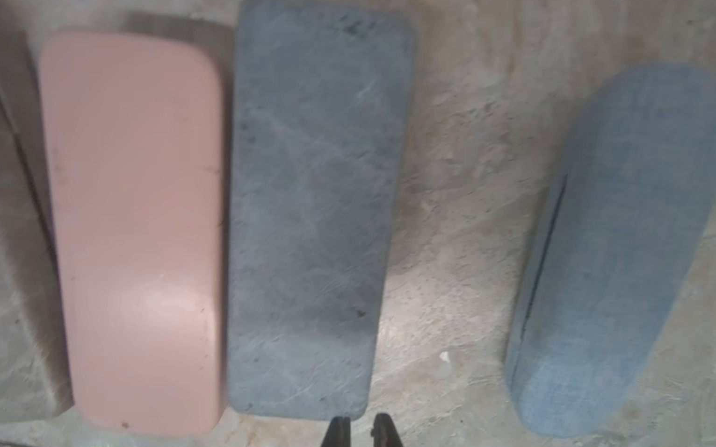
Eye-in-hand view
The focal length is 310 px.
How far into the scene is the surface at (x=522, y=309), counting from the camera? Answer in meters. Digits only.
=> 0.156
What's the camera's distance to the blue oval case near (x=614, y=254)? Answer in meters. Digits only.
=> 0.128
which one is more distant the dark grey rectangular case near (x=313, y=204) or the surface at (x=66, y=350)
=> surface at (x=66, y=350)
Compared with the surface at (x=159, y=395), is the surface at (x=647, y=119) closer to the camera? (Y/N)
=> Y.
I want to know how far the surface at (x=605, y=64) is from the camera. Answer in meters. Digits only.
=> 0.151
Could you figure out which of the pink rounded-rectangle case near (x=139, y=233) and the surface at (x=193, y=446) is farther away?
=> surface at (x=193, y=446)
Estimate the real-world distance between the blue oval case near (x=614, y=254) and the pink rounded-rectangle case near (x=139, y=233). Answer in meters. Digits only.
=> 0.197
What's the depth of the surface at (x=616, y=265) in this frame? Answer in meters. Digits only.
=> 0.128
